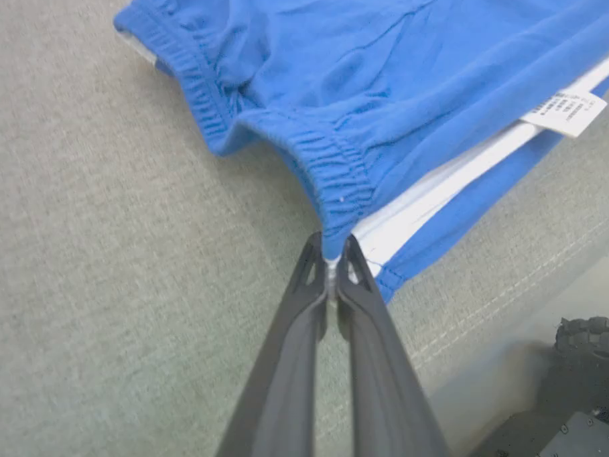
Compute the norm of the vector from the surface at <447, 322> to the label located at <563, 111>. (Unit: millimeters) Roughly is fine. Leave out the unit.
=> 112
What's the spatial distance between the surface at <302, 37> and the surface at <139, 80>? (Unit: millimeters) Roughly is fine. Leave out the unit.
=> 93
Check whether the surface at <302, 37> lies at a greater depth than the surface at <150, 351>.
=> Yep.
If I'm looking through this camera, how far away is the label located at <563, 111>? (Unit: millimeters) Roughly is fine. Leave out the unit.
=> 134
Could you check which is nearer to the camera, the surface at <221, 358> or the surface at <139, 80>?
=> surface at <221, 358>
Is the surface at <18, 344> nearer to the camera than the surface at <102, 17>, or the other way round?
=> surface at <18, 344>
Looking at this photo, what's the depth of the surface at <447, 322>? (Unit: millimeters) Roughly is fine. Leave out the unit.
=> 167
